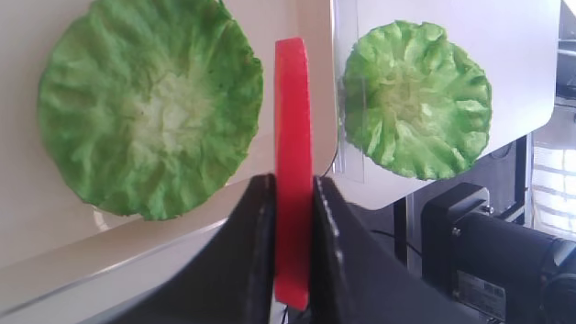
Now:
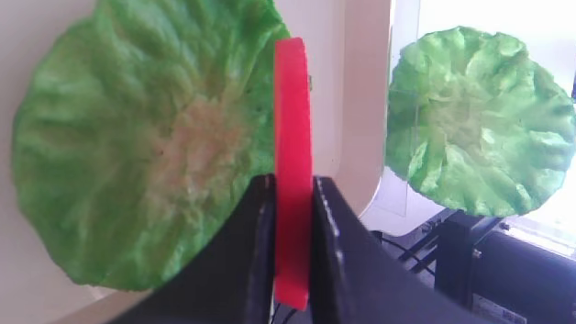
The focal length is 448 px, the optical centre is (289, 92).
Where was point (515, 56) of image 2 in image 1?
[437, 40]
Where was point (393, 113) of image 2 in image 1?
[348, 96]
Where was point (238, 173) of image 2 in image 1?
[206, 134]
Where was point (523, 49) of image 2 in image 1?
[443, 33]
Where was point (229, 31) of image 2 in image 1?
[191, 26]
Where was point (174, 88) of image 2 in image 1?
[150, 67]
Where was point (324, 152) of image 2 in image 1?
hidden
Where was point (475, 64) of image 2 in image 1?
[410, 50]
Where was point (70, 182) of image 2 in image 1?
[77, 130]
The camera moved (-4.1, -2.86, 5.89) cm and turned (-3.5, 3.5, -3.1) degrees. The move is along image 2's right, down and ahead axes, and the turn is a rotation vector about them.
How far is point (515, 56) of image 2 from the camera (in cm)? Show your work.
In image 1: (437, 40)
Lens distortion: small
Corrected for the turn = (437, 40) rotated by (3.5, -3.5, 3.1) degrees = (412, 21)
Parallax in x = 412 - 515 = -103 px
Pixels from centre = 412 - 289 = 123 px
Depth = (focal length * move right - pixels from centre * move ahead) / parallax = (448 * (-4.1) - 123 * 5.89) / (-103) = (-1836.8 - 724.47) / (-103) = -2561.27 / (-103) = 24.9 cm
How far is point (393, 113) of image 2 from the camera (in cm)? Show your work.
In image 1: (348, 96)
Lens distortion: small
Corrected for the turn = (348, 96) rotated by (3.5, -3.5, 3.1) degrees = (321, 71)
Parallax in x = 321 - 393 = -72 px
Pixels from centre = 321 - 289 = 32 px
Depth = (focal length * move right - pixels from centre * move ahead) / parallax = (448 * (-4.1) - 32 * 5.89) / (-72) = (-1836.8 - 188.48) / (-72) = -2025.28 / (-72) = 28.1 cm
